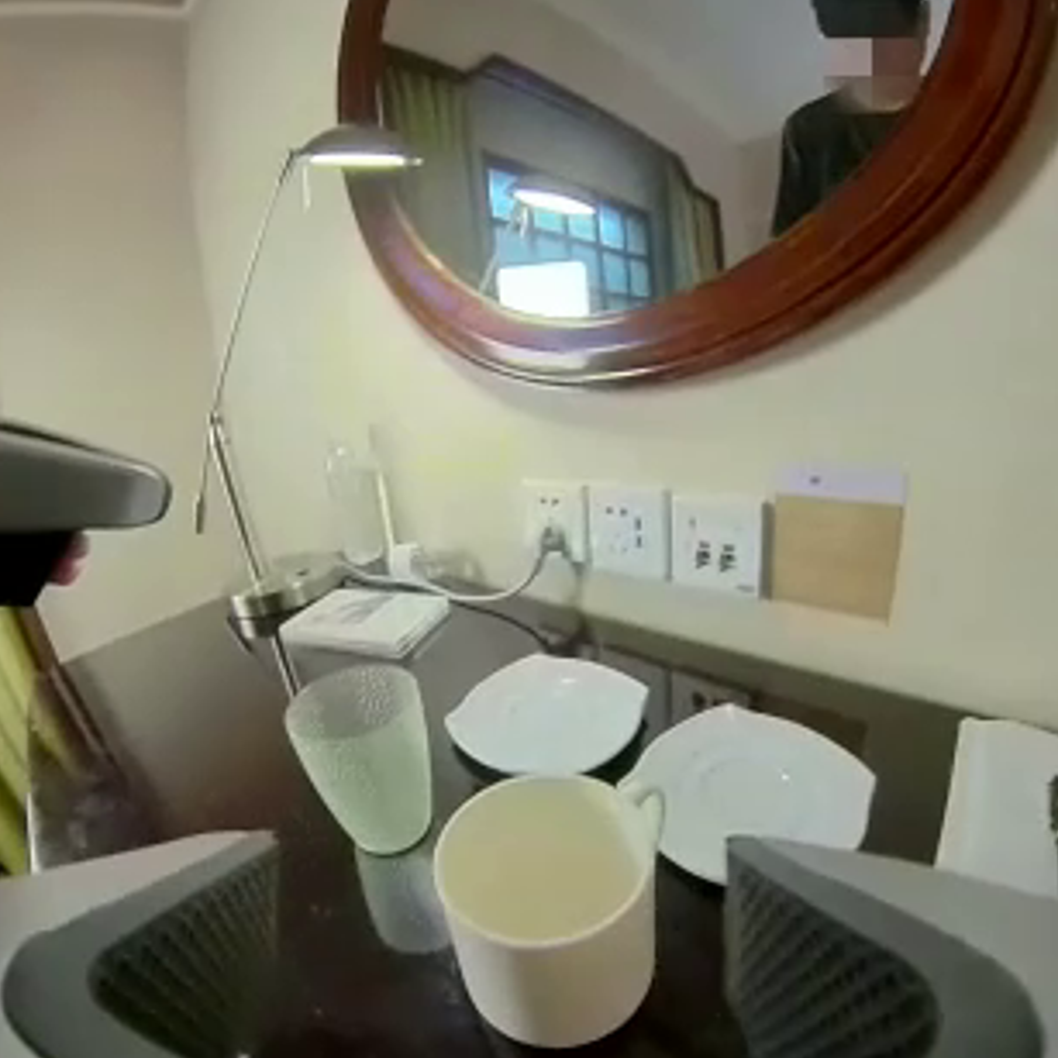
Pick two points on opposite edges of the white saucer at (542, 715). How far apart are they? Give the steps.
Real size ~ 14.9 cm
Edge pixels: (449, 715), (642, 715)
Apparent size = 642 - 449 = 193 px
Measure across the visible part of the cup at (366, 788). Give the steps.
Real size ~ 11.1 cm
Edge pixels: (347, 671), (377, 852)
Apparent size = sqrt((377 - 347)**2 + (852 - 671)**2) = 183 px
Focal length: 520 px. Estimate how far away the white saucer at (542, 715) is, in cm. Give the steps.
Depth = focal length * real size / apparent size = 520 * 14.9 / 193 = 40.1 cm
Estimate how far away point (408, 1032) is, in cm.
18.9
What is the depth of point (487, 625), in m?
0.58
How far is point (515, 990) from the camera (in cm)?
15.9
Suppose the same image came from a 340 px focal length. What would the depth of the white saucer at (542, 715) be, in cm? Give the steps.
Depth = focal length * real size / apparent size = 340 * 14.9 / 193 = 26.2 cm
